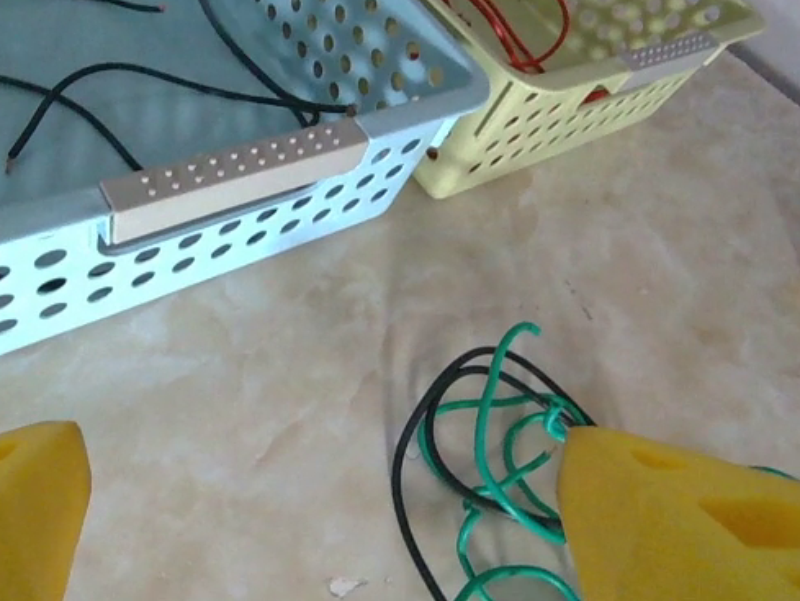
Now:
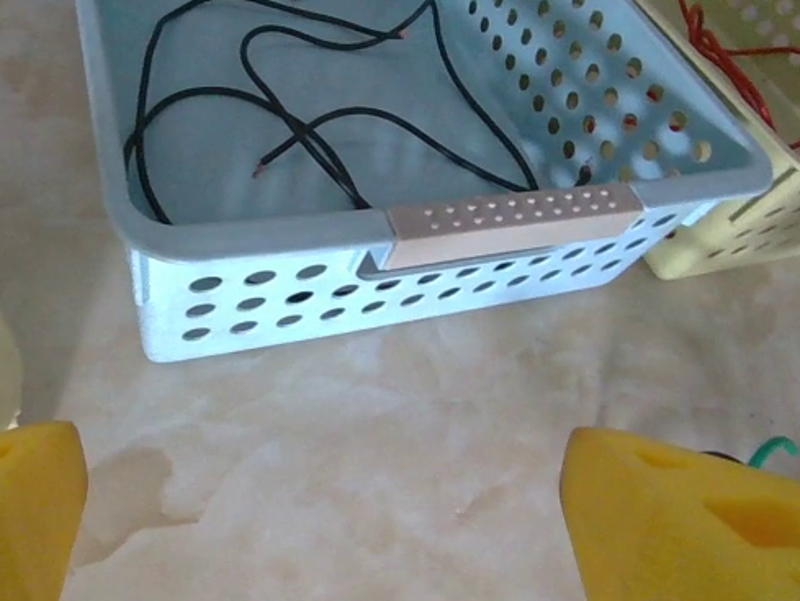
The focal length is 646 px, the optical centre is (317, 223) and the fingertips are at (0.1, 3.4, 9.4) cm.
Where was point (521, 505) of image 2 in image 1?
[319, 435]
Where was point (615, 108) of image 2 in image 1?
[363, 45]
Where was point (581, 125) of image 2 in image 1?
[340, 65]
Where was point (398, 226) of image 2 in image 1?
[113, 199]
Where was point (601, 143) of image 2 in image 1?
[358, 80]
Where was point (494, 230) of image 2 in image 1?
[218, 185]
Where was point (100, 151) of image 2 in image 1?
out of view
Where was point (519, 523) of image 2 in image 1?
[318, 452]
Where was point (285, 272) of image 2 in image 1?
[19, 264]
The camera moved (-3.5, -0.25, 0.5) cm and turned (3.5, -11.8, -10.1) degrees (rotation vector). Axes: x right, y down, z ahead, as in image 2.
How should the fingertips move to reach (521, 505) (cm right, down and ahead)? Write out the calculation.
Same point in image 1: (319, 435)
Lens distortion: small
Corrected for the turn = (319, 435) rotated by (-3.5, 11.8, 10.1) degrees = (412, 492)
Shift in x = 412 − 521 = -109 px
Pixels from centre = 412 − 317 = 95 px
Depth = (focal length × move right − pixels from centre × move ahead) ÷ shift = (646 × (-3.5) − 95 × 0.5) ÷ (-109) = (-2261 − 47.5) ÷ (-109) = -2308.5 ÷ (-109) = 21.2 cm
Right of the camera = (x − centre x) × depth ÷ focal length = (521 − 317) × 21.2 ÷ 646 = 6.7 cm
Down from the camera = (y − centre y) × depth ÷ focal length = (505 − 223) × 21.2 ÷ 646 = 9.3 cm
From the fingertips = (right, down, depth) − fingertips = (6.7, 9.3, 21.2) − (0.1, 3.4, 9.4) = (6.6, 5.9, 11.8) cm
Would closing now pinch that exact spot? no
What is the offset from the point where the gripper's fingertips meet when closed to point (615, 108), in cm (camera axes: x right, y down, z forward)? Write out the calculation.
Same point in image 1: (363, 45)
Lens distortion: small
Corrected for the turn = (363, 45) rotated by (-3.5, 11.8, 10.1) degrees = (527, 103)
Shift in x = 527 − 615 = -88 px
Pixels from centre = 527 − 317 = 210 px
Depth = (focal length × move right − pixels from centre × move ahead) ÷ shift = (646 × (-3.5) − 210 × 0.5) ÷ (-88) = (-2261 − 105) ÷ (-88) = -2366 ÷ (-88) = 26.9 cm
Right of the camera = (x − centre x) × depth ÷ focal length = (615 − 317) × 26.9 ÷ 646 = 12.4 cm
Down from the camera = (y − centre y) × depth ÷ focal length = (108 − 223) × 26.9 ÷ 646 = -4.8 cm
From the fingertips = (right, down, depth) − fingertips = (12.4, -4.8, 26.9) − (0.1, 3.4, 9.4) = (12.3, -8.2, 17.5) cm
Would closing now pinch that exact spot? no
